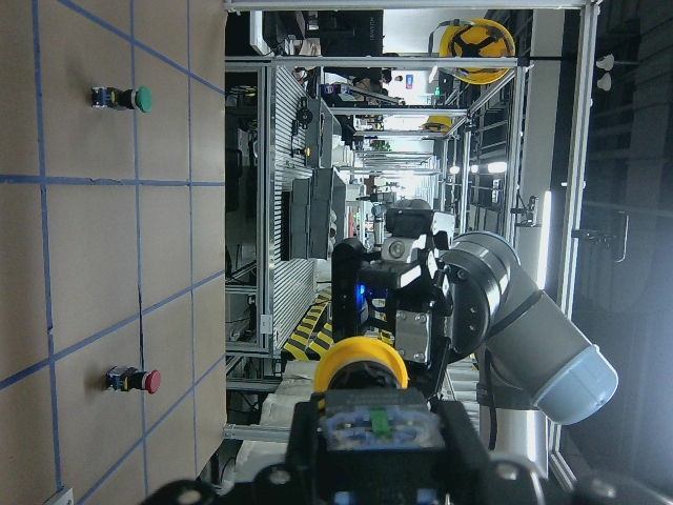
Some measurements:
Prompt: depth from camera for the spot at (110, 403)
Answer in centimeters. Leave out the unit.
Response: 81.4

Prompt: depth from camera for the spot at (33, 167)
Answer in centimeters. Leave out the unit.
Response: 61.2

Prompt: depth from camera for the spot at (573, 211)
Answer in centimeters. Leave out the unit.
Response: 127.1

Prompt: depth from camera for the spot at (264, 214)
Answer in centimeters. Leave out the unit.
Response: 193.5

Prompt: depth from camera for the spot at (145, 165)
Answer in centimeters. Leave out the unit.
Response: 89.7

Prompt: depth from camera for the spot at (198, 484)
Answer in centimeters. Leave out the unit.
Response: 10.8

